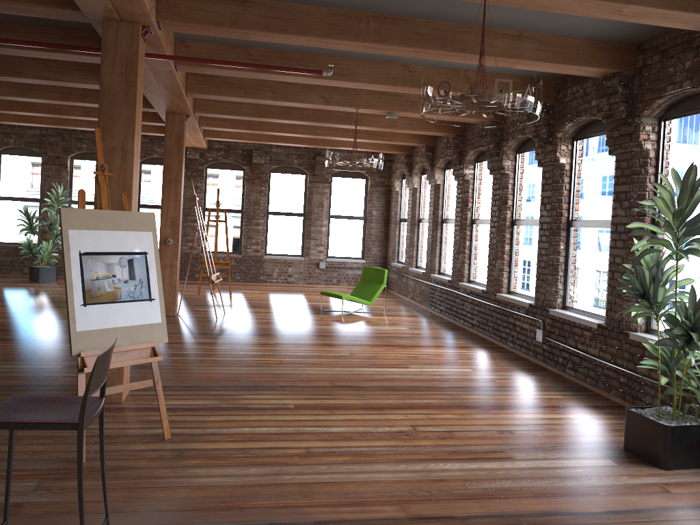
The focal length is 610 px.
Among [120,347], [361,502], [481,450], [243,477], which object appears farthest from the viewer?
[481,450]

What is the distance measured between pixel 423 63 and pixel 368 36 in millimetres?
1674

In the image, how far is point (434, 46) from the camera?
534 centimetres

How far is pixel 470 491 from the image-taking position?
3.62m

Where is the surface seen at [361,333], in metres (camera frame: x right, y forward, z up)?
(0.16, 8.67, -1.41)

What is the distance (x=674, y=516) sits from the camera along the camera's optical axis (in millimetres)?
3437

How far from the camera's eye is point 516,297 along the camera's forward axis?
320 inches

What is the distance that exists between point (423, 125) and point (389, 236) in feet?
16.6

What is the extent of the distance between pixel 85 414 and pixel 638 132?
521 centimetres

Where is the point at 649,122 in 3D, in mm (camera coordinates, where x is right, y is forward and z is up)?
(2773, 5615, 1037)

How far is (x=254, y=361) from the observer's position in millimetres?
6596

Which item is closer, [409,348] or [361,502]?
[361,502]

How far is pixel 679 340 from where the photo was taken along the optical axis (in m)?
4.01

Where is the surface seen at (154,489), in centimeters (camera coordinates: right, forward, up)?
(-111, 343, -144)

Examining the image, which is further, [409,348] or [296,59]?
[409,348]

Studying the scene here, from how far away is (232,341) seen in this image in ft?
25.0

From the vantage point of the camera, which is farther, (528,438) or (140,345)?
(528,438)

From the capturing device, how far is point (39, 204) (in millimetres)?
13485

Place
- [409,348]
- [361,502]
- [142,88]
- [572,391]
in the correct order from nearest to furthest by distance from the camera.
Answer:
1. [361,502]
2. [142,88]
3. [572,391]
4. [409,348]

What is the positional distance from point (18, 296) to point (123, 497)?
8.43m

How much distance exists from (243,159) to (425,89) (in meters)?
10.6

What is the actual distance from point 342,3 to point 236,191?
965cm

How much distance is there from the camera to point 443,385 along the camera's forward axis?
6.02 m
